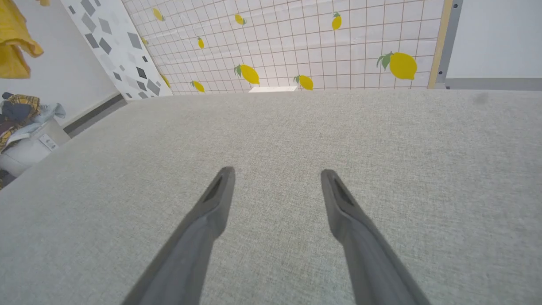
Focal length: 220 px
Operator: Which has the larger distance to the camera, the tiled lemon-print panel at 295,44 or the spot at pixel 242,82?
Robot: spot at pixel 242,82
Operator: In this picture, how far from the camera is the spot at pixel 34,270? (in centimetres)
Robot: 19.9
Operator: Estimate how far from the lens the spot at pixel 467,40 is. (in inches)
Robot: 28.2
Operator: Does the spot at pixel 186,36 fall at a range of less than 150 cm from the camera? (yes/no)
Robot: yes
